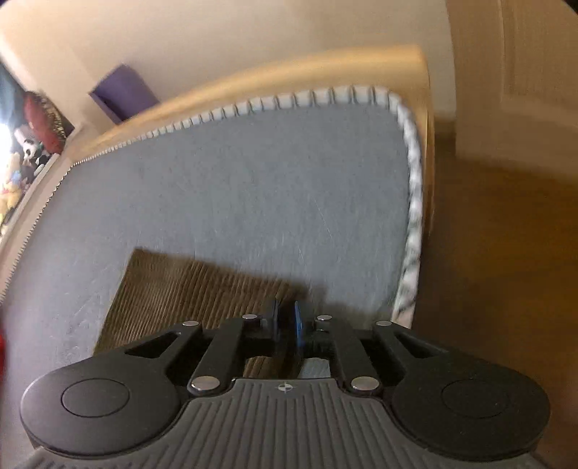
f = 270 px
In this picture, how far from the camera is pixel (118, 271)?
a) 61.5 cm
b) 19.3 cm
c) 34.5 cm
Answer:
c)
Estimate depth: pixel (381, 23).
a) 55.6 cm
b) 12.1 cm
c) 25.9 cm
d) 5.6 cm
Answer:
a)
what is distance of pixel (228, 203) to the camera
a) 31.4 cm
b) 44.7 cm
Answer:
a)
